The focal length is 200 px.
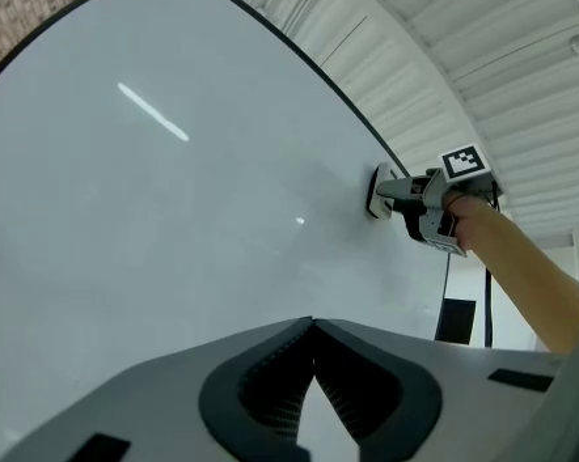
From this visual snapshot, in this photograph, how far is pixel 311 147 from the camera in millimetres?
308

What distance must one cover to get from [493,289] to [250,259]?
3.676m

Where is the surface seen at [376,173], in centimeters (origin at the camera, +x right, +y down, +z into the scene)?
(18.1, -12.0, 37.6)

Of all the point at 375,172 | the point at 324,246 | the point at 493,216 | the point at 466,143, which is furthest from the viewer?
the point at 466,143

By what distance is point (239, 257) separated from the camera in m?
0.242

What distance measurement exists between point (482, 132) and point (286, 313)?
2.074 m

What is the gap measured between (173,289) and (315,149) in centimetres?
28.4

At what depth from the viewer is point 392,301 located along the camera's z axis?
1.375 ft

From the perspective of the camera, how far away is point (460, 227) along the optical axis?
21.3 cm

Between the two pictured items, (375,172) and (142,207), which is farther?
(375,172)

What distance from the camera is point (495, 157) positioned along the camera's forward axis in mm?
1217

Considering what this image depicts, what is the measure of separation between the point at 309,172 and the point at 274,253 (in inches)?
5.48

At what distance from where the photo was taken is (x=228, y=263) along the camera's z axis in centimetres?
23.5

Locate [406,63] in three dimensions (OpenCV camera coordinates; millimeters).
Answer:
(809, -1204, 977)

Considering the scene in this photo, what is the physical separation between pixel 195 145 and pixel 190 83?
3.59 inches

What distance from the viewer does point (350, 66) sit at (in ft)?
3.937

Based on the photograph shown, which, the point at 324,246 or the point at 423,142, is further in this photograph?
the point at 423,142

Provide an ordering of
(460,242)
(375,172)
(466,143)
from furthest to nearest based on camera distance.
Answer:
(466,143)
(375,172)
(460,242)

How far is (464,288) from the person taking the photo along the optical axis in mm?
2441

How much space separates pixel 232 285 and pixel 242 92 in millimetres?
265

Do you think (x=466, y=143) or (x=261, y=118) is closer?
(x=261, y=118)

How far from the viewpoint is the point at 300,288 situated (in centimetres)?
28.8

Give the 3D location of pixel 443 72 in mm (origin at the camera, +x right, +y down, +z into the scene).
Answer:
(1011, -1070, 847)
